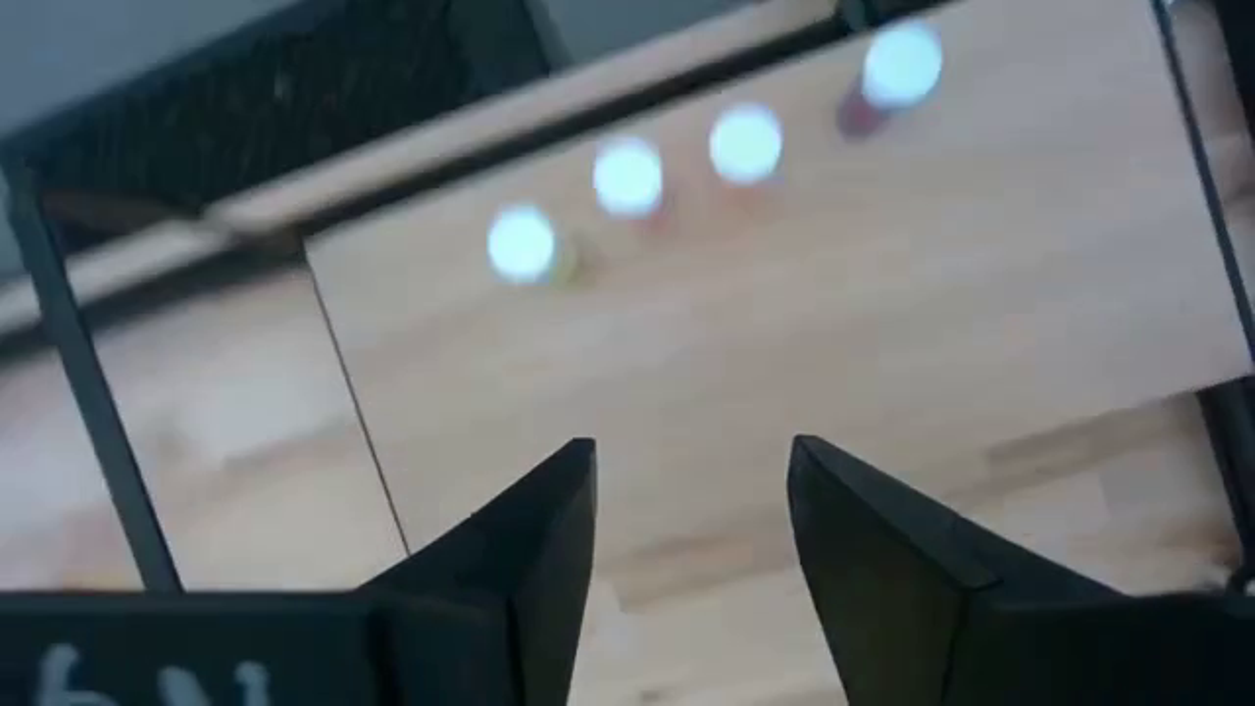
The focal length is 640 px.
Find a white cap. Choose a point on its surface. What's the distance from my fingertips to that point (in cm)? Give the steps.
Where the fingertips would meet: at (692, 463), depth ≈ 10.9 cm
White cap: at (748, 138), depth ≈ 23.3 cm
Forward = object depth − fingertip depth = 23.3 − 10.9 = 12.4 cm
Right of the fingertips ≈ 3.3 cm
Down from the fingertips ≈ -9.9 cm
Total distance = √(forward² + right² + down²) = √(12.4² + 3.3² + (-9.9)²) = 16.2 cm
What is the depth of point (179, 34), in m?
0.612
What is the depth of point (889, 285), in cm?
29.2
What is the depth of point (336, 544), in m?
0.374
